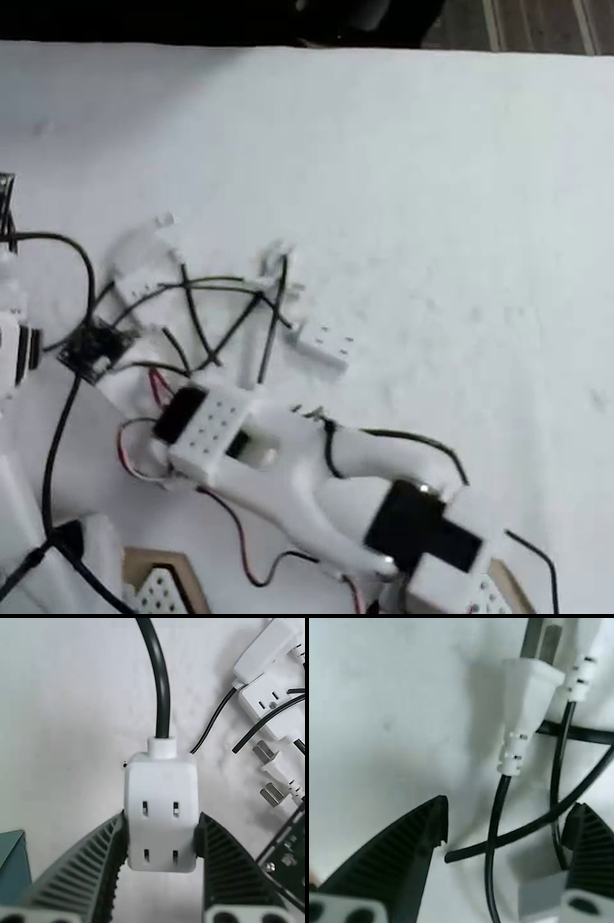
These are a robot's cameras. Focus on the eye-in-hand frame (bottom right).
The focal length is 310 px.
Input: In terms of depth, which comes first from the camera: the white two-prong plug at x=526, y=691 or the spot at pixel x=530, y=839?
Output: The white two-prong plug at x=526, y=691
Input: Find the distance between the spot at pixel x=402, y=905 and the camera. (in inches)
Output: 3.3 in
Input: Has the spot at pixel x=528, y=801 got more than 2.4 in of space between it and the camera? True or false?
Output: True
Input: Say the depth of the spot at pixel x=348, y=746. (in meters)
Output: 0.130 m
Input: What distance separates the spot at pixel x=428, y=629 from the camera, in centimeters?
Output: 11.8 cm
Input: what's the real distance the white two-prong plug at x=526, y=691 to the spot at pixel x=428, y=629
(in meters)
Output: 0.044 m
